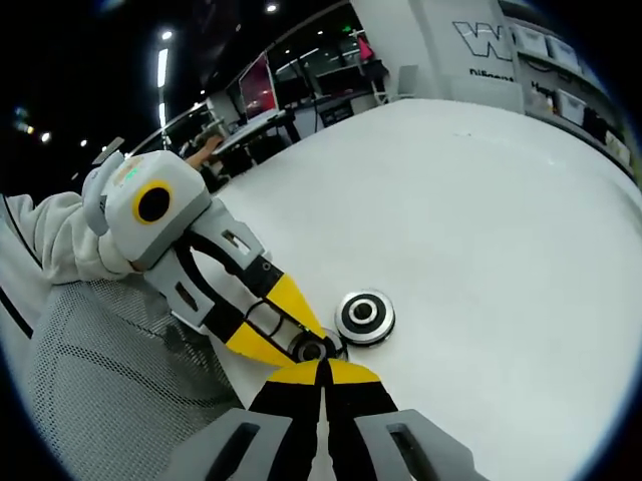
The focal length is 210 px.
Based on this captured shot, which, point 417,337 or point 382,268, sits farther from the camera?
point 382,268

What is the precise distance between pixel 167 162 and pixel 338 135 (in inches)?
21.34

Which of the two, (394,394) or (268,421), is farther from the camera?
(394,394)

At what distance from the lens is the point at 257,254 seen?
14.0cm

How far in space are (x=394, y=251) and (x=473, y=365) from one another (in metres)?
0.125

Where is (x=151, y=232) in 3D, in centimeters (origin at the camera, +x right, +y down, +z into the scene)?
(-10.9, -1.5, 10.2)

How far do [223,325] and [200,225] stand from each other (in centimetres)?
7.4

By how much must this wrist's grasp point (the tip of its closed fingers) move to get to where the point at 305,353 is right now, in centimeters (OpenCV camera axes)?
(-1.6, 0.3, 0.7)

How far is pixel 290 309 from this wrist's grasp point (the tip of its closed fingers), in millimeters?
38

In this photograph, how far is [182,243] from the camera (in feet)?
0.459

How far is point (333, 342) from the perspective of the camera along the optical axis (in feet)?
0.437

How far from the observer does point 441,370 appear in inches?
4.35

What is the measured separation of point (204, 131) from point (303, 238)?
4.080 m

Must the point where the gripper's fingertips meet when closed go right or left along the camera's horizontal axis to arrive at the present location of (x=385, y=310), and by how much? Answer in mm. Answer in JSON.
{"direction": "right", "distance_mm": 38}

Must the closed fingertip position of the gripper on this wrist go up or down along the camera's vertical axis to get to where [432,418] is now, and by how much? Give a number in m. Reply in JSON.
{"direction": "down", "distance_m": 0.039}

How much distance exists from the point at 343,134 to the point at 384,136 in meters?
0.147

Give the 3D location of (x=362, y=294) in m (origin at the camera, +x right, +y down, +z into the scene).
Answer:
(0.028, 0.028, 0.153)

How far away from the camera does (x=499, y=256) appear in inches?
5.81

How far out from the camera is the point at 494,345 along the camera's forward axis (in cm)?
10.4

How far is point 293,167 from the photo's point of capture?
0.440 metres

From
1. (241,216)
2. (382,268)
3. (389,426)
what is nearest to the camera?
(389,426)

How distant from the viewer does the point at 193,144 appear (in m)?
2.899

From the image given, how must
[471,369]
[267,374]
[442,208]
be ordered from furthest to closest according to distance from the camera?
1. [442,208]
2. [267,374]
3. [471,369]

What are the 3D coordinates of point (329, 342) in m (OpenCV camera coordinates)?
(0.004, 0.057, 0.133)

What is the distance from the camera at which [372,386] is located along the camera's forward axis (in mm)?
73

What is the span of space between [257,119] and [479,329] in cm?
89.8

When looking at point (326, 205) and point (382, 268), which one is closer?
point (382, 268)
